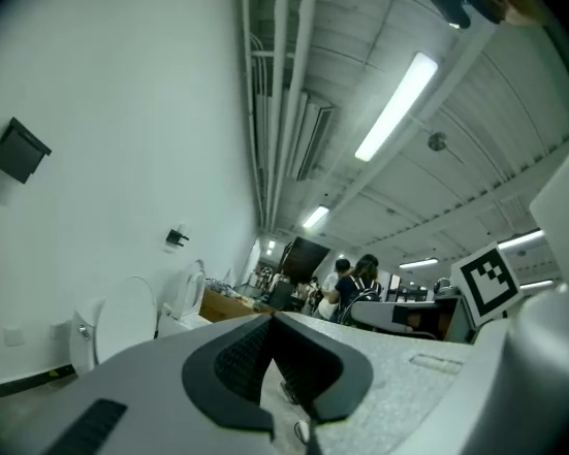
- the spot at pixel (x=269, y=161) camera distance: 2.20 m.
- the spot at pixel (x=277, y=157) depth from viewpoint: 2.13 m.
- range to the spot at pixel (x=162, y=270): 1.07 m.
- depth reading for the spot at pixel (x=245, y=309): 1.75 m.
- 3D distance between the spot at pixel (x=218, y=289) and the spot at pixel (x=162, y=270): 0.93 m.
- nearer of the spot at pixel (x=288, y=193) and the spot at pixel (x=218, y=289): The spot at pixel (x=218, y=289).
